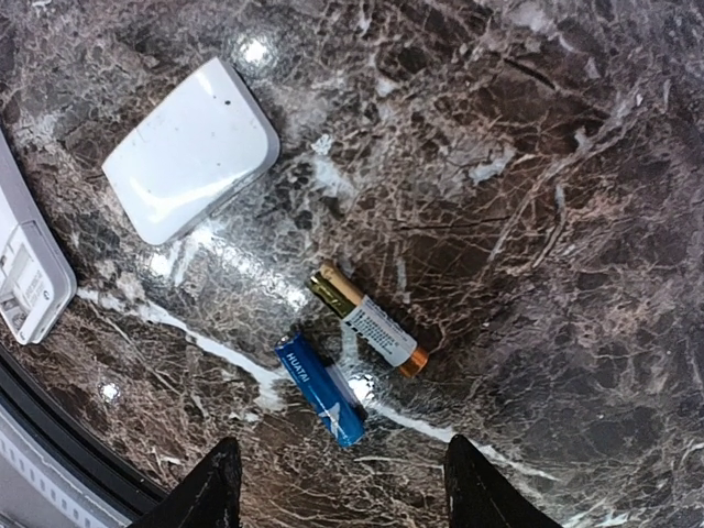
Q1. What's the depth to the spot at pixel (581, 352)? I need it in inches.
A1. 4.2 inches

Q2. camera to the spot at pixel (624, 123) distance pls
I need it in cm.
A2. 8.9 centimetres

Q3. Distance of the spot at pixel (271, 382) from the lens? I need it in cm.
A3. 12.6 centimetres

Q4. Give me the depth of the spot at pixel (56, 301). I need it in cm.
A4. 12.1 centimetres

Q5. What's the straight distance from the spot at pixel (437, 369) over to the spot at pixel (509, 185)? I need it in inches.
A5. 2.4 inches

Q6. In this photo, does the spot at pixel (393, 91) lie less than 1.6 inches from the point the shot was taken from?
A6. no

